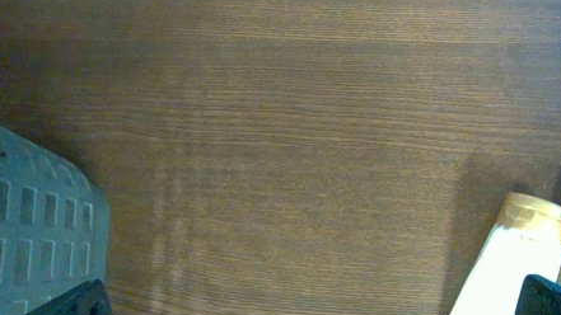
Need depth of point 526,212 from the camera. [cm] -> 29.2 cm, roughly.
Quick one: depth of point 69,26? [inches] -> 18.4 in from the camera.
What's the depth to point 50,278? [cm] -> That's 29.7 cm.
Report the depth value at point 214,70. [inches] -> The camera is 16.4 in from point 214,70.
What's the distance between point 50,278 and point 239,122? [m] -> Looks like 0.196 m.
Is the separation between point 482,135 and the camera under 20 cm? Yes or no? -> No.
